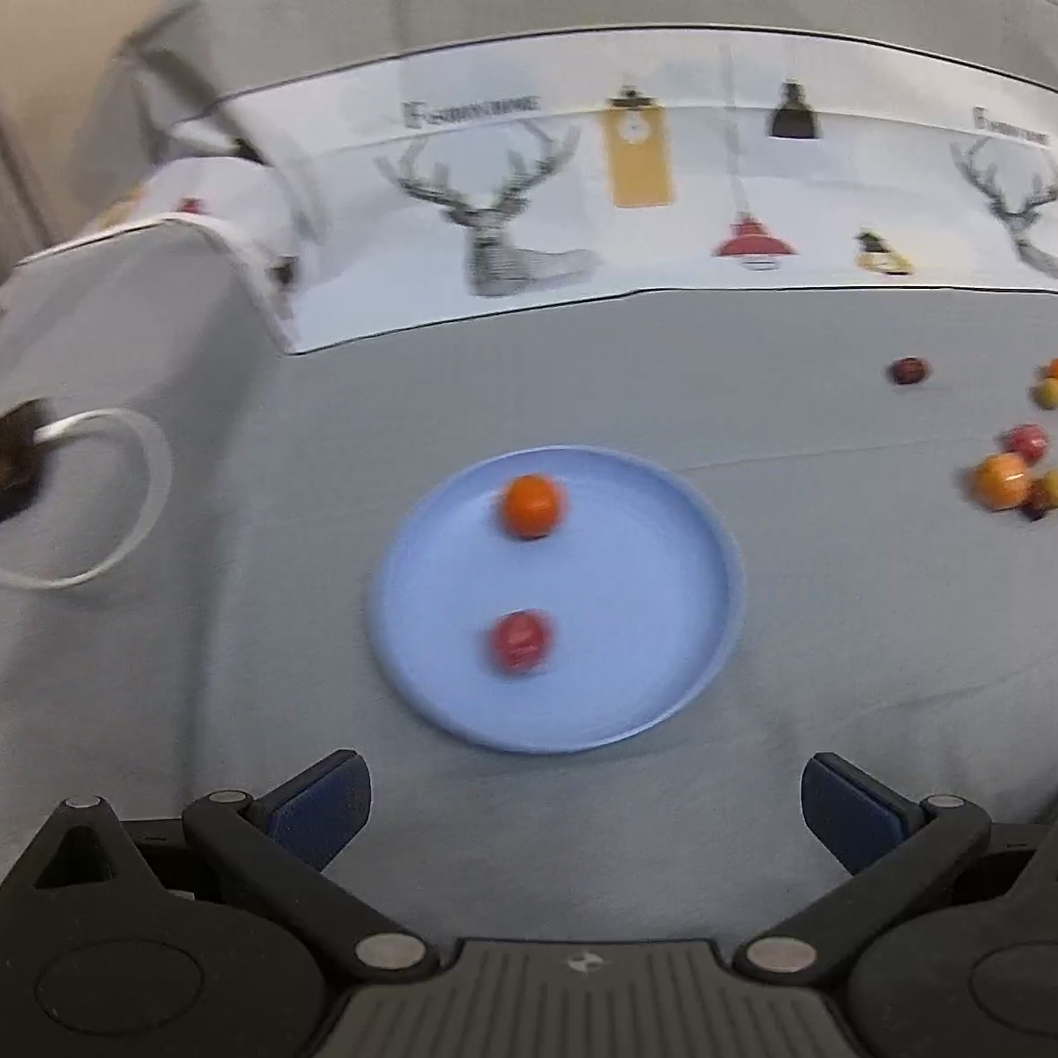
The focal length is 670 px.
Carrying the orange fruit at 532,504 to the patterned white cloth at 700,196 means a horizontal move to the right in the frame.
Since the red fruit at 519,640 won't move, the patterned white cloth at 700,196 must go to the left in the image to meet it.
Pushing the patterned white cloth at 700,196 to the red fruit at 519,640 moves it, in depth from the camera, closer
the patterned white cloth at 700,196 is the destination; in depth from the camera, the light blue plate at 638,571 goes farther
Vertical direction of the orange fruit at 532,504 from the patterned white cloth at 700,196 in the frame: down
